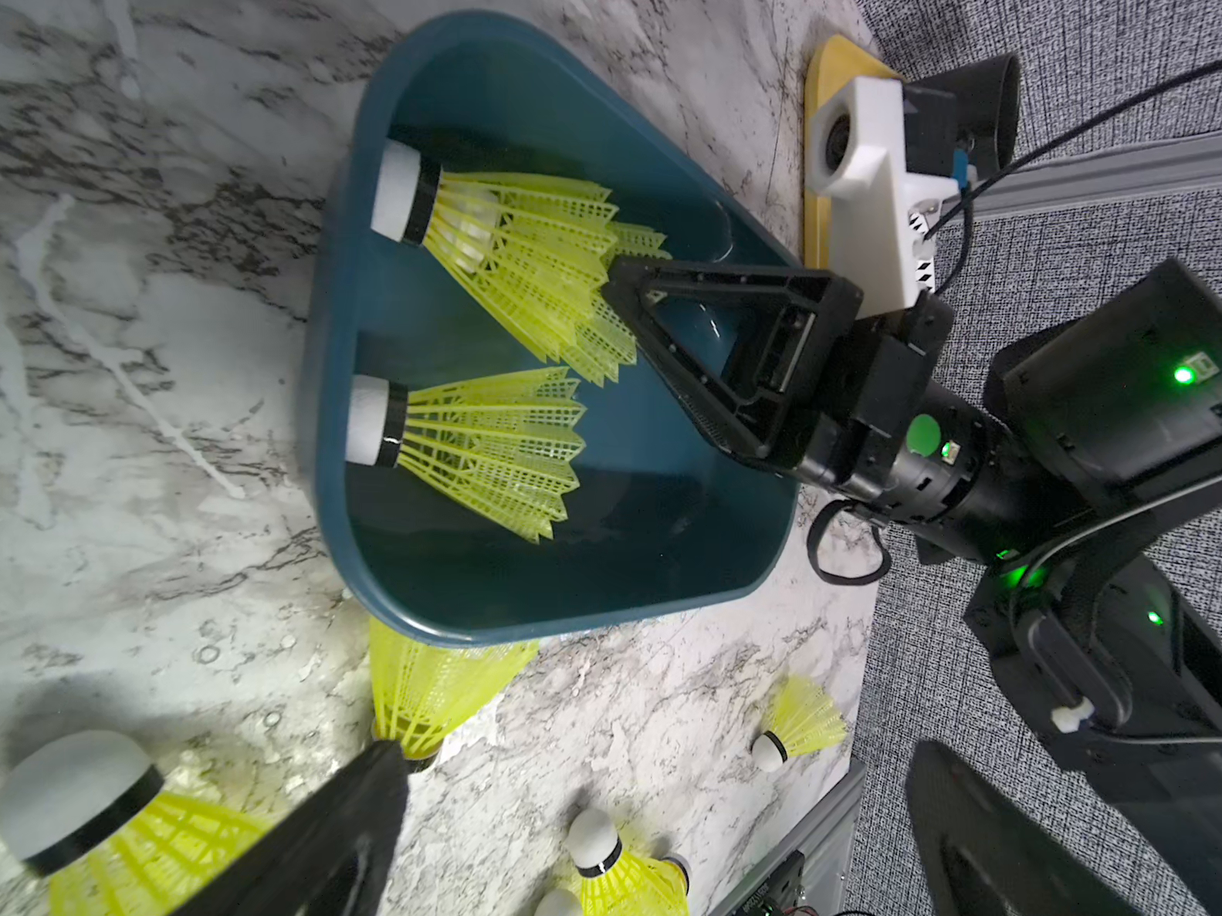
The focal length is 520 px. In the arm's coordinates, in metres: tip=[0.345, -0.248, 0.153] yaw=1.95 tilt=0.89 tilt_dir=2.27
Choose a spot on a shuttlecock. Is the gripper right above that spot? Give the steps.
Shuttlecock: pixel (130, 846)
Spot straight below the gripper: (442, 629)
Offset right in the image: about -0.065 m
Offset up in the image: about -0.042 m
Image right, in the arm's axes = (cos(yaw), sin(yaw)) = (cos(1.95), sin(1.95)) = (-0.370, 0.929)
Image up, in the arm's axes = (-sin(yaw), cos(yaw)) = (-0.929, -0.370)
Move = offset right * image right + offset up * image up = -0.065 * (-0.370, 0.929) + (-0.042) * (-0.929, -0.370) = (0.063, -0.045) m
Goal = tip + move = (0.345, -0.248) + (0.063, -0.045) = (0.408, -0.293) m
Distance to move = sqrt(0.063^2 + (-0.045)^2) = 0.077 m
Lined up (within 0.02 m)? 0.077 >= 0.02, so no
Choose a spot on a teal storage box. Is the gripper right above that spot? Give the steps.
Teal storage box: pixel (669, 538)
Spot straight below the gripper: (442, 629)
Offset right in the image: about 0.163 m
Offset up in the image: about -0.029 m, after correcting for the viewing angle (in raw pixels, the point is above the landing spot)
Image right, in the arm's axes = (cos(yaw), sin(yaw)) = (cos(1.95), sin(1.95)) = (-0.370, 0.929)
Image up, in the arm's axes = (-sin(yaw), cos(yaw)) = (-0.929, -0.370)
Move = offset right * image right + offset up * image up = 0.163 * (-0.370, 0.929) + (-0.029) * (-0.929, -0.370) = (-0.033, 0.162) m
Goal = tip + move = (0.345, -0.248) + (-0.033, 0.162) = (0.312, -0.086) m
Distance to move = sqrt((-0.033)^2 + 0.162^2) = 0.165 m
Lined up (within 0.02 m)? 0.165 >= 0.02, so no
